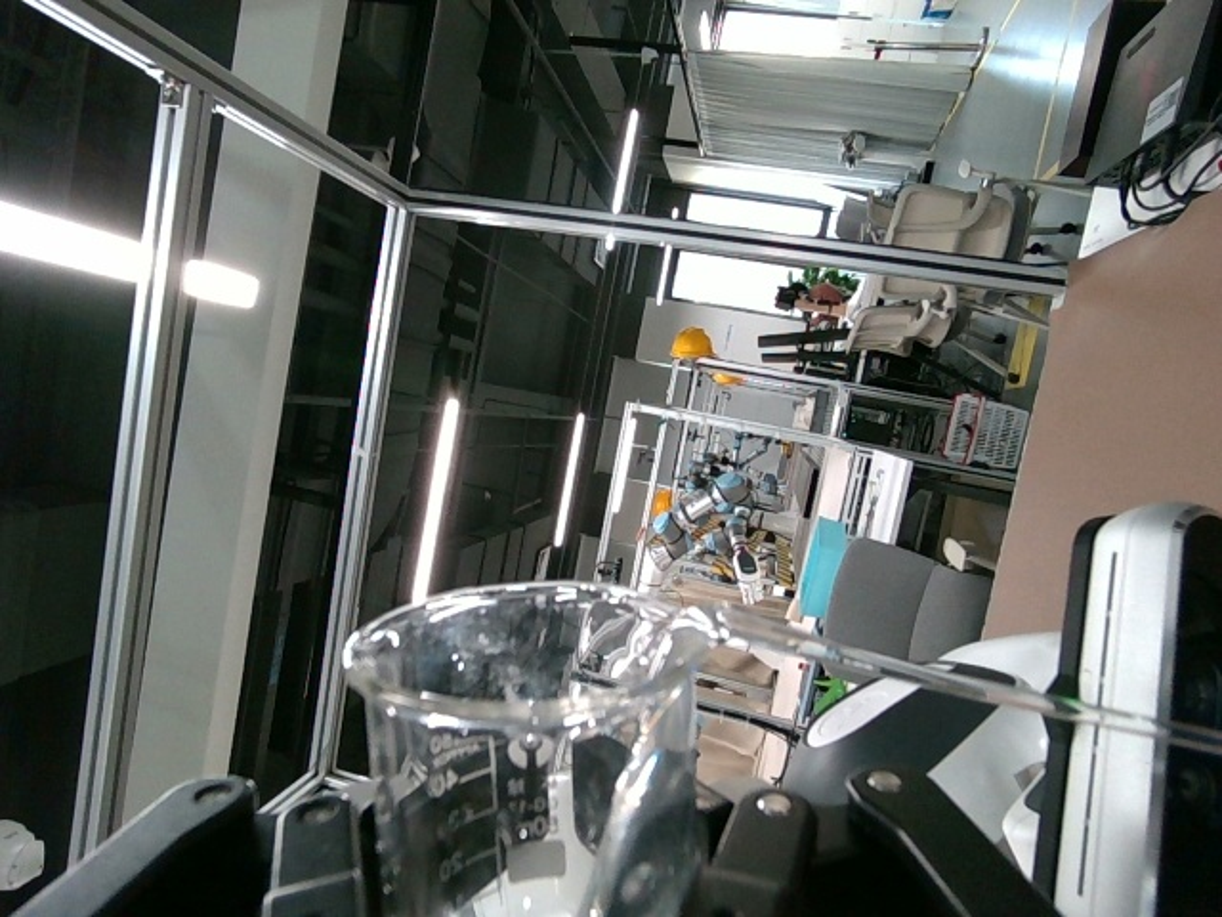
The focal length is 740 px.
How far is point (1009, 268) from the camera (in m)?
1.162
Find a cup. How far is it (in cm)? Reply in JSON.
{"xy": [531, 707], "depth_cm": 9.8}
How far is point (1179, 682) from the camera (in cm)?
17.3
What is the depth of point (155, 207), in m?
0.832
